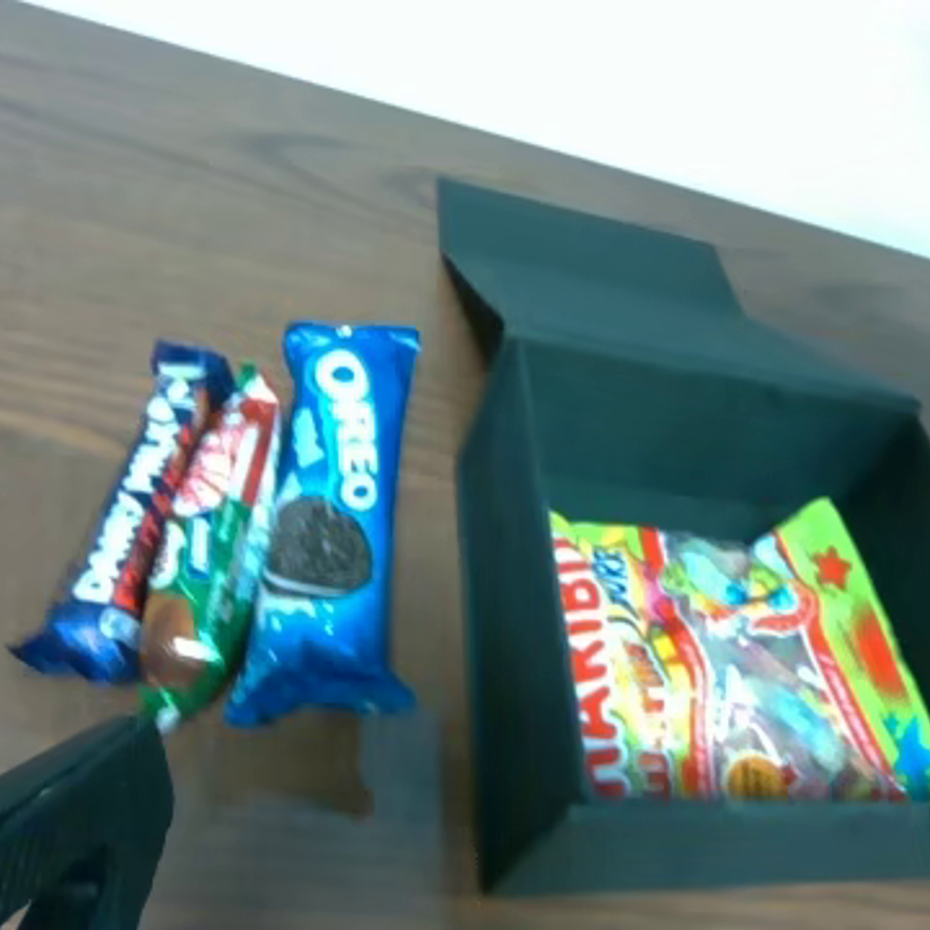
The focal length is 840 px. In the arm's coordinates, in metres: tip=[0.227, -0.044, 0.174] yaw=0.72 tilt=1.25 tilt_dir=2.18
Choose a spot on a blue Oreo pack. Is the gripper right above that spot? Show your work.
Blue Oreo pack: at (319, 647)
Going straight down, the gripper lands: below the image
Offset right in the image ≈ -0.022 m
Offset up in the image ≈ 0.096 m
Image right, in the arm's axes = (cos(yaw), sin(yaw)) = (cos(0.72), sin(0.72)) = (0.752, 0.659)
Image up, in the arm's axes = (-sin(yaw), cos(yaw)) = (-0.659, 0.752)
Move = offset right × image right + offset up × image up = -0.022 × (0.752, 0.659) + 0.096 × (-0.659, 0.752) = (-0.080, 0.058) m
Goal = tip + move = (0.227, -0.044) + (-0.080, 0.058) = (0.147, 0.014) m
Length of the move = √((-0.080)² + 0.058²) = 0.099 m
Lined up (within 0.02 m)? 0.099 ≥ 0.02, so no
